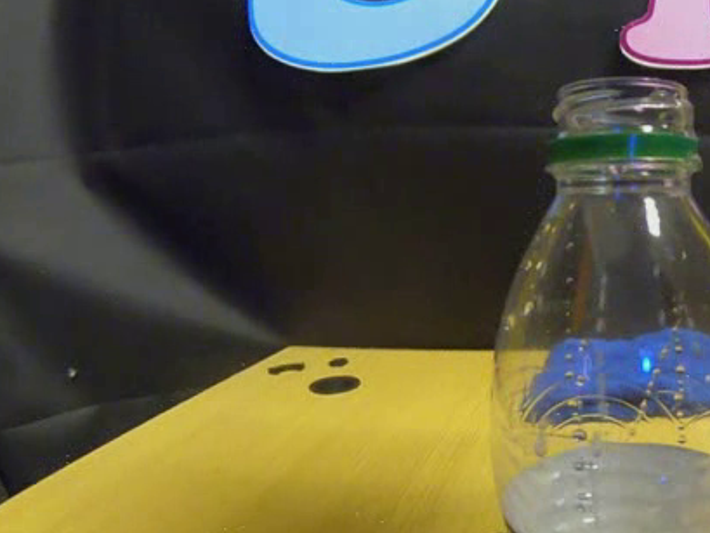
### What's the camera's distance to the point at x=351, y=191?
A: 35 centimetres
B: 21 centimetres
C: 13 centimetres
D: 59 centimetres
D

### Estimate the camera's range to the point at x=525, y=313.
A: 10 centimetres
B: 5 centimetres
A

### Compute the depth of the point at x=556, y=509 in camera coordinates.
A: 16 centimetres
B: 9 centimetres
B

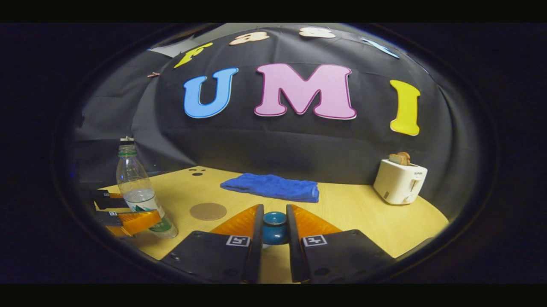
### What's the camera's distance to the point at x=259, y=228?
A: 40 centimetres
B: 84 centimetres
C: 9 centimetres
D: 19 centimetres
C

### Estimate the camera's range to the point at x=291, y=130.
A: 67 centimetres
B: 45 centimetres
B

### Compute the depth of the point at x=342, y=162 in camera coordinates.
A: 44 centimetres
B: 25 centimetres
A

